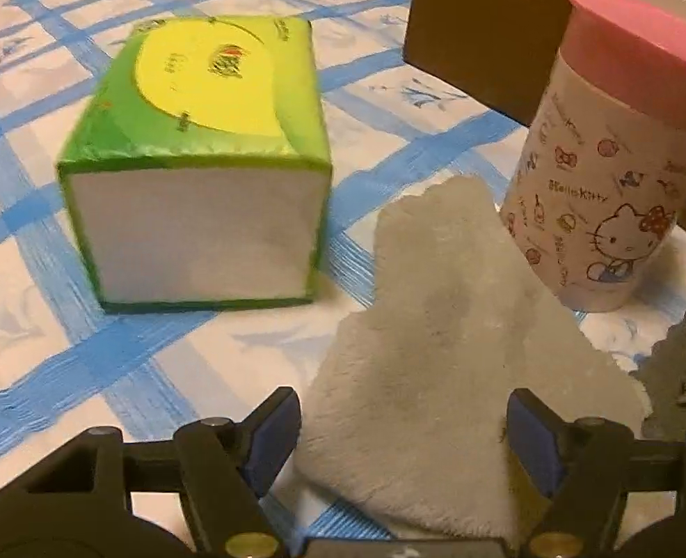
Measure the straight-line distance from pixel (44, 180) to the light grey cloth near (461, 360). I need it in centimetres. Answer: Approximately 26 cm.
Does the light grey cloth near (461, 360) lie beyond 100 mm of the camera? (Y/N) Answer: Y.
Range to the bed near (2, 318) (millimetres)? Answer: Somewhere near 206 mm.
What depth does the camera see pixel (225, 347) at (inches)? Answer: 8 in from the camera.
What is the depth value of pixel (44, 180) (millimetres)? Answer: Around 273 mm.
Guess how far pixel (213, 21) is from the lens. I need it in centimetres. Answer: About 23 cm from the camera.
